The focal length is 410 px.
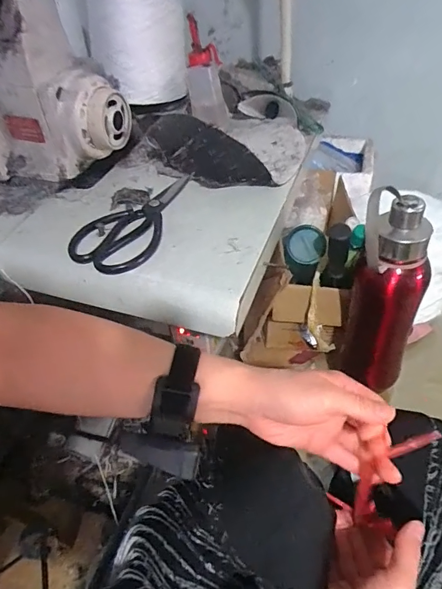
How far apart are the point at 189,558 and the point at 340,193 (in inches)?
21.77

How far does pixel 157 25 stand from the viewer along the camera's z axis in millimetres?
616

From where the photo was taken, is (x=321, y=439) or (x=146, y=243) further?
(x=146, y=243)

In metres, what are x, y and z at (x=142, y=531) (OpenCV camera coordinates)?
(-0.074, 0.224, 0.389)

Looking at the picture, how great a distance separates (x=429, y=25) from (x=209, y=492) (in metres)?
0.90

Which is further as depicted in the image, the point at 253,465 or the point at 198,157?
the point at 198,157

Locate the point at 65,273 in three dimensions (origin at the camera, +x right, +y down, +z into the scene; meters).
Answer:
(-0.165, -0.023, 0.440)

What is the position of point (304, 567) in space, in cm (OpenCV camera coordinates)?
(7.0, 22.7, 34.3)

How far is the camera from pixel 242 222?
47.1cm

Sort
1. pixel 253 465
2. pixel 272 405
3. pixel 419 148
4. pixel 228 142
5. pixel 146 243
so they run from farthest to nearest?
pixel 419 148, pixel 228 142, pixel 146 243, pixel 253 465, pixel 272 405

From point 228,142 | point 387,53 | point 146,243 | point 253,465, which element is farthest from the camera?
point 387,53

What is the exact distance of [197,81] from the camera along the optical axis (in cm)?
56.7

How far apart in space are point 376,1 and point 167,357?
805 millimetres

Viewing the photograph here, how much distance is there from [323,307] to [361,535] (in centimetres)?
26.5

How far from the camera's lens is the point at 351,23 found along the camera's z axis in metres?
0.79

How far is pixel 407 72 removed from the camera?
2.710 ft

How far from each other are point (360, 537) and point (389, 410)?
0.15m

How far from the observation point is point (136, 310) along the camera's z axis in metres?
0.43

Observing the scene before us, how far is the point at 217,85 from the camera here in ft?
1.93

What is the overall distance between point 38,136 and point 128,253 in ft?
0.66

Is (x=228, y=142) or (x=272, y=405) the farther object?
(x=228, y=142)

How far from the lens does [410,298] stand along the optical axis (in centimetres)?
46.5

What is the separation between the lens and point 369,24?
2.582ft
